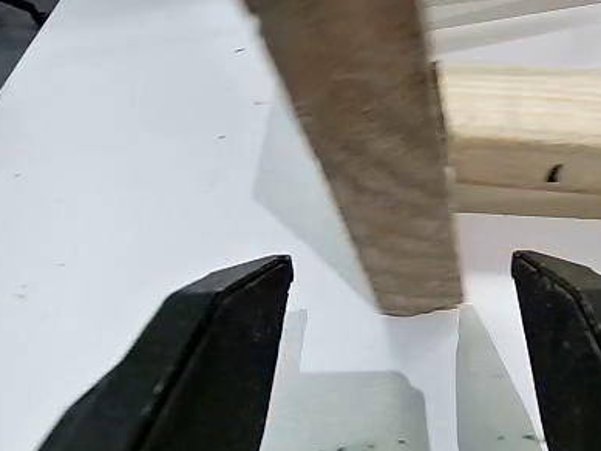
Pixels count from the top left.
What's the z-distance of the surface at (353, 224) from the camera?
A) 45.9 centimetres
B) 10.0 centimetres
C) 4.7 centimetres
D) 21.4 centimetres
B) 10.0 centimetres

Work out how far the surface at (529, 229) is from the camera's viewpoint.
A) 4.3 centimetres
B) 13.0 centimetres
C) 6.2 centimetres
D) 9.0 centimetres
B) 13.0 centimetres

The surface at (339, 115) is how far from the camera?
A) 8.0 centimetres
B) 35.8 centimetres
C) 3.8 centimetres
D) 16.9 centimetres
A) 8.0 centimetres

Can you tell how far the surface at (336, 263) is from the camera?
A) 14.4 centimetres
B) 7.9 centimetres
A) 14.4 centimetres

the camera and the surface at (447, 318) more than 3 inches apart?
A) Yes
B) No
A) Yes

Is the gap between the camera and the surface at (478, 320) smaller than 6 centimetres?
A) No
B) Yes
A) No

